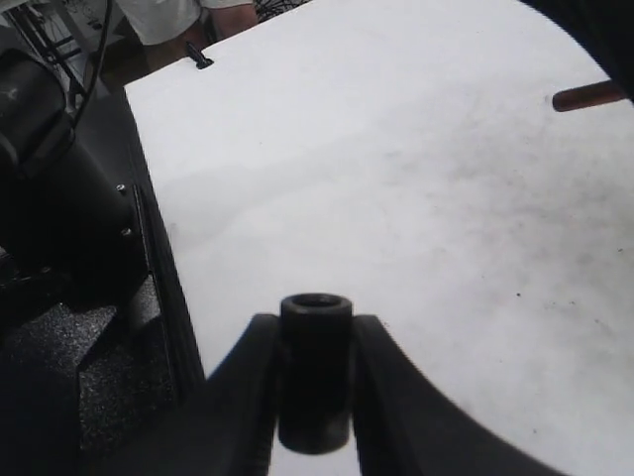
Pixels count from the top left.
When the surface at <406, 263> and the surface at <417, 446> are compared by distance to the camera, the closer is the surface at <417, 446>.
The estimated depth of the surface at <7, 92> from the camera is 334 millimetres.
From the viewpoint of this photo, the surface at <164, 93> is 633 millimetres away.
The camera sees the surface at <61, 165> at a depth of 369 millimetres.
The z-distance from the camera to the surface at <378, 295> is 320 millimetres.
The surface at <70, 442> sits 295 millimetres from the camera.
The distance separating the surface at <164, 93> and the surface at <406, 263> is roughly 442 millimetres.
